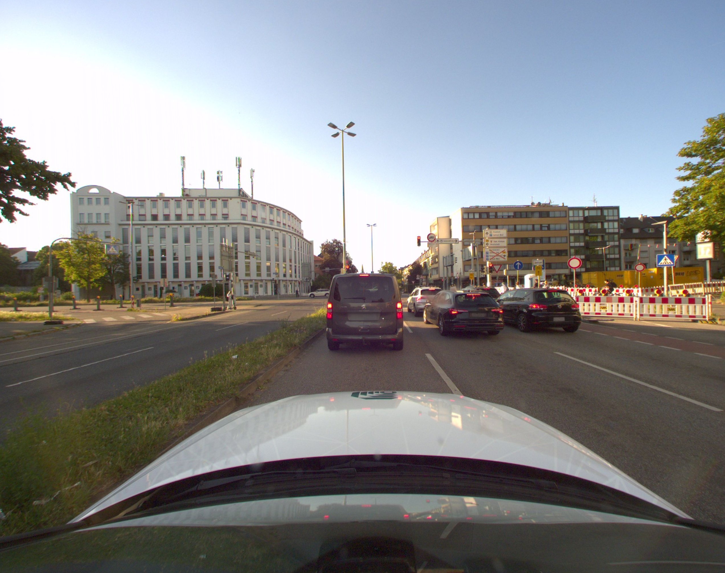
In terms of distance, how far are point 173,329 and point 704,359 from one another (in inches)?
652

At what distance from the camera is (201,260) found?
58.6 metres

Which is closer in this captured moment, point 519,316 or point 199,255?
point 519,316

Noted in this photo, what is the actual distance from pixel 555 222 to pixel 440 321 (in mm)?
65893

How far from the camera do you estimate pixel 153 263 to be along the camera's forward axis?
58.1 metres

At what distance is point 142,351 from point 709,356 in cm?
1327

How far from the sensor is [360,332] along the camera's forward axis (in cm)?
634

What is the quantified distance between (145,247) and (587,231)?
307ft

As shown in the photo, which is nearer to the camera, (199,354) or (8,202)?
(199,354)

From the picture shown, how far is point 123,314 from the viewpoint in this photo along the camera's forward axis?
25.6 m

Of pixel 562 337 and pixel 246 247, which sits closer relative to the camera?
pixel 562 337

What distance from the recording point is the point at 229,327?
40.0 feet

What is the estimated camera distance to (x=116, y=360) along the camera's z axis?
6.68m

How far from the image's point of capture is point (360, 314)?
6.38m

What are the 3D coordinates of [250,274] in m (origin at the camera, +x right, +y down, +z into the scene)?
(-23.96, -2.62, 60.31)

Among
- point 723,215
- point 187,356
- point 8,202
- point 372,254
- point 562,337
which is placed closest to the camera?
point 187,356

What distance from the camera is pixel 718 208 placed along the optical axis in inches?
539

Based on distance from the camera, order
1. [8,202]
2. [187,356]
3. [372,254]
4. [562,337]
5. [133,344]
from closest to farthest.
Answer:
[187,356] → [562,337] → [133,344] → [8,202] → [372,254]

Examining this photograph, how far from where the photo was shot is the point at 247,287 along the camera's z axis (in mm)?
61254

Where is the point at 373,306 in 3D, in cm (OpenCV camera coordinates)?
(26, 45, 637)

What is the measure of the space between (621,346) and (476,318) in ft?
11.2

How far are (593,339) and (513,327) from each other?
8.66 feet

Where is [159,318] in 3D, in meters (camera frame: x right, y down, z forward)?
(-14.03, 2.19, 19.59)
